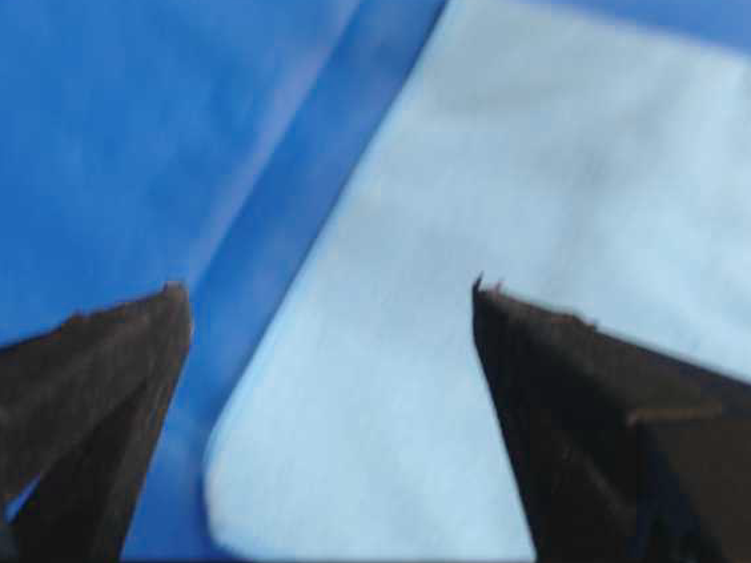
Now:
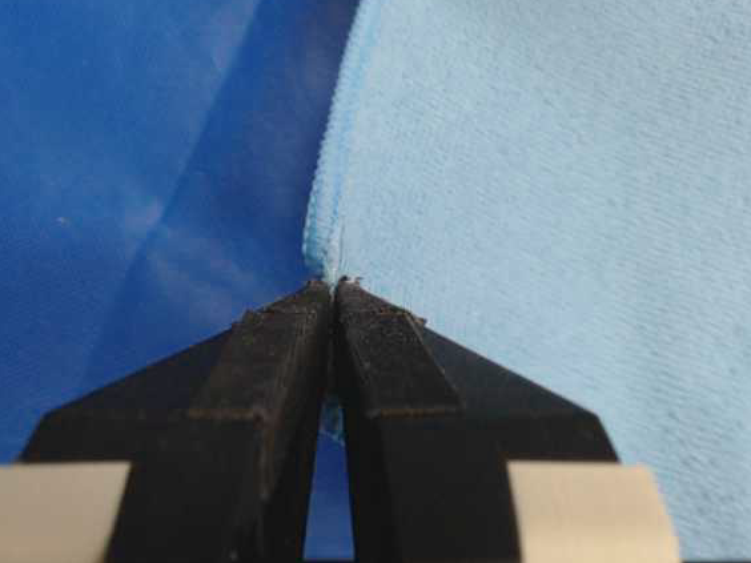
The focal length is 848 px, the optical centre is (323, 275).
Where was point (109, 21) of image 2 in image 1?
[110, 261]
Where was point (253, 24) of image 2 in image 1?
[213, 269]
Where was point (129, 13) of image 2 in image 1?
[125, 256]
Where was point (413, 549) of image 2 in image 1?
on the gripper
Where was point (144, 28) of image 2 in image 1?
[135, 267]
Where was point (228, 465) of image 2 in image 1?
on the gripper
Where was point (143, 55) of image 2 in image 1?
[132, 284]
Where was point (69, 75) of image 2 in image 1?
[77, 295]
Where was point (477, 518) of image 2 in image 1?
on the gripper
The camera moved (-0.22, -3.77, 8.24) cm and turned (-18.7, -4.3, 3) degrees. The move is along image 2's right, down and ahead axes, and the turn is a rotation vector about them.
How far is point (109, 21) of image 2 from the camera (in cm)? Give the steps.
Match in image 1: (110, 261)
Lens distortion: small
Corrected for the turn = (110, 261) rotated by (18.7, 4.3, -3) degrees = (159, -15)
Parallax in x = 159 - 109 = 50 px
Pixels from centre = 159 - 323 = -164 px
Depth = (focal length * move right - pixels from centre * move ahead) / parallax = (848 * (-0.22) - (-164) * 8.24) / 50 = (-186.56 - (-1351.36)) / 50 = 1164.8 / 50 = 23.3 cm
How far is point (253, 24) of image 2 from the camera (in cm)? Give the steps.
Match in image 1: (213, 269)
Lens distortion: small
Corrected for the turn = (213, 269) rotated by (18.7, 4.3, -3) degrees = (266, -13)
Parallax in y = -13 - 24 = -37 px
Pixels from centre = -13 - 275 = -288 px
Depth = (focal length * move down - pixels from centre * move ahead) / parallax = (848 * (-3.77) - (-288) * 8.24) / (-37) = (-3196.96 - (-2373.12)) / (-37) = -823.84 / (-37) = 22.3 cm
